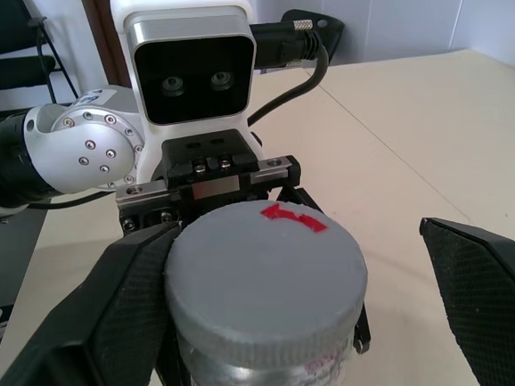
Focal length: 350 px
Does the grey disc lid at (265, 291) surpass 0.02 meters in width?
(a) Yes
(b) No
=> a
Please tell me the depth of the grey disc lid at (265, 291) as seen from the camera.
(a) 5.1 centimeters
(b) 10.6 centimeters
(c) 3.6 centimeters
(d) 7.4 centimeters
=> d
